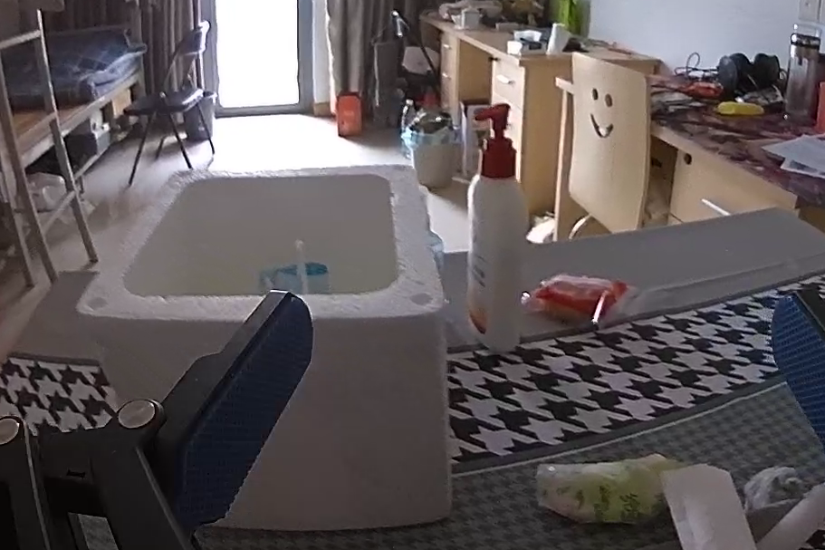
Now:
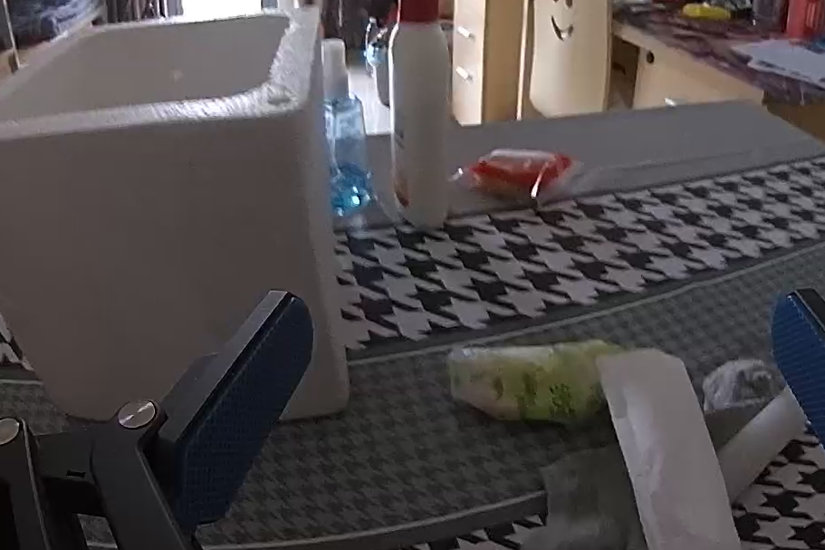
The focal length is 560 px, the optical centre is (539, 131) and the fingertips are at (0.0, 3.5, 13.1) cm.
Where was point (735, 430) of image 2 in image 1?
[771, 526]
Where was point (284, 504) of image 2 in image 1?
out of view
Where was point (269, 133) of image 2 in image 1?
[414, 327]
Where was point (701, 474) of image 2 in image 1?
out of view
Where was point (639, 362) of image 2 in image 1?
[695, 476]
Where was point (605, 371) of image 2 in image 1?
[667, 483]
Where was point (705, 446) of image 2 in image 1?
[747, 538]
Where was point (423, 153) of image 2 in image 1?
[502, 292]
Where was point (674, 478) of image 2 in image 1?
out of view
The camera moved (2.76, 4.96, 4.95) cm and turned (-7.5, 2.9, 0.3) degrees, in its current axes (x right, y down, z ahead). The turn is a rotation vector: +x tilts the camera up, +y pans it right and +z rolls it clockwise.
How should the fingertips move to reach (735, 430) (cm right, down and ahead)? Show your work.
In image 1: (771, 526)
Lens distortion: too large to triangulate
Estimated depth ≈ 21.5 cm
Right of the camera ≈ 8.8 cm
Down from the camera ≈ 13.5 cm
From the fingertips = (right, down, depth) - fingertips = (8.8, 13.5, 21.5) - (0.0, 3.5, 13.1) = (8.8, 10.0, 8.4) cm
If I closed now, would that point be between the fingertips? no
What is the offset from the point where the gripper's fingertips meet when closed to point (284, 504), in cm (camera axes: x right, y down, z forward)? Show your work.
In image 1: out of view, so can't triangulate
Estimated depth ≈ 17.6 cm
Right of the camera ≈ -10.6 cm
Down from the camera ≈ 15.4 cm
From the fingertips = (right, down, depth) - fingertips = (-10.6, 15.4, 17.6) - (0.0, 3.5, 13.1) = (-10.6, 11.9, 4.5) cm
If I closed now, would that point be between the fingertips? no
